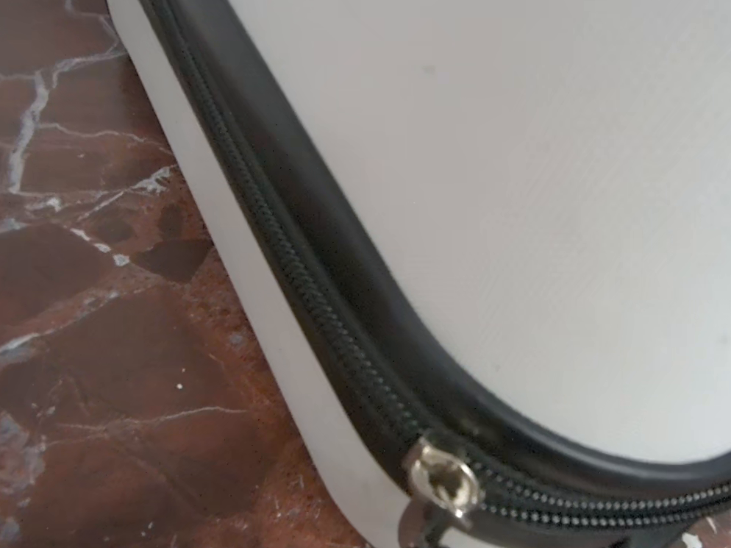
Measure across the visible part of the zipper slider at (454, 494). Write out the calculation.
Real size: about 1.2 cm
Opposite edges: (408, 491), (484, 496)
Size in pixels = sqrt((484 - 408)^2 + (496 - 491)^2) = 76 px
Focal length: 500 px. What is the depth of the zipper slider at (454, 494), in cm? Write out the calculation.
Depth = focal length * real size / size in pixels = 500 * 1.2 / 76 = 7.9 cm
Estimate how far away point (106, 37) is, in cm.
28.5
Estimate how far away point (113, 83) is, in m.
0.266
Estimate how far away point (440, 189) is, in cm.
6.9
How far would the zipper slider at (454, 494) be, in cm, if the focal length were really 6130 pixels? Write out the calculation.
Depth = focal length * real size / size in pixels = 6130 * 1.2 / 76 = 96.8 cm
